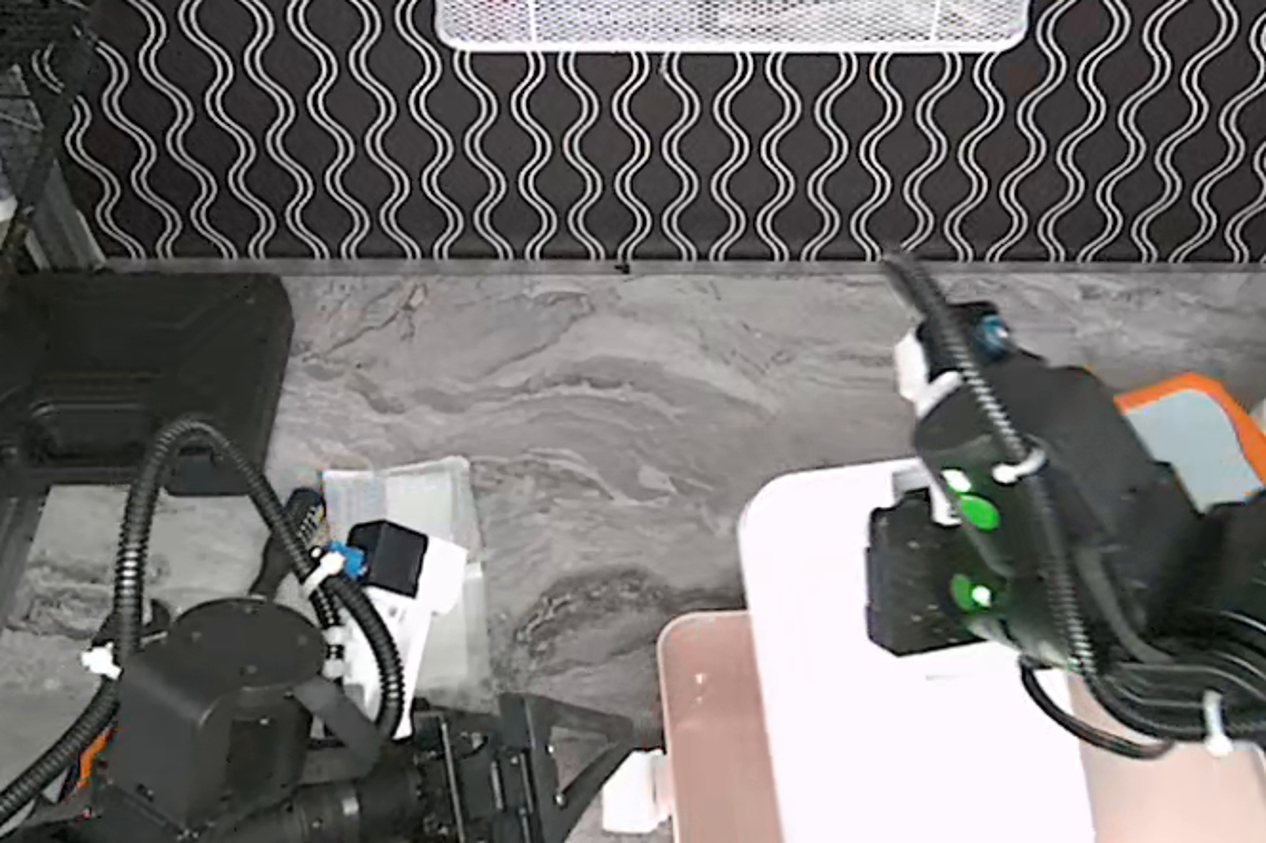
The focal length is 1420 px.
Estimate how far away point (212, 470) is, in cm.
104.4
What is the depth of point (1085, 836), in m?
0.702
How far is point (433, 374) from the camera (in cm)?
115.0
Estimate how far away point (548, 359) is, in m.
1.166
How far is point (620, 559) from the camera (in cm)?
104.6
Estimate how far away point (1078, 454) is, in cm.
47.6
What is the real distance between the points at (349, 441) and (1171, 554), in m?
0.753
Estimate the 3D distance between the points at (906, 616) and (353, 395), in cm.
65.8
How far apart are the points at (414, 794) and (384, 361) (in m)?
0.624
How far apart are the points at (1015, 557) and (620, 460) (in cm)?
62.5
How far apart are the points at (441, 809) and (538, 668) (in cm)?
40.4
